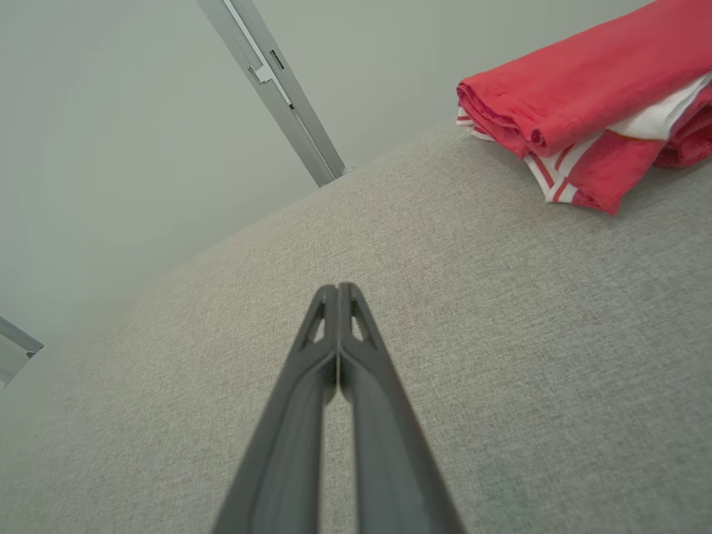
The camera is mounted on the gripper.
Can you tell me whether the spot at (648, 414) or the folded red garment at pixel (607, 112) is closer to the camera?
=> The spot at (648, 414).
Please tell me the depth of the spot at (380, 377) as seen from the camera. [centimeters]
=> Around 7.4 cm.
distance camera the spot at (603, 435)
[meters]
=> Around 0.148 m.
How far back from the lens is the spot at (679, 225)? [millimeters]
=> Around 191 mm.
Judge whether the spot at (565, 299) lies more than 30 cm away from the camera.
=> No.
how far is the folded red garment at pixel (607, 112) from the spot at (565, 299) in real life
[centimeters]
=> Around 9.4 cm.
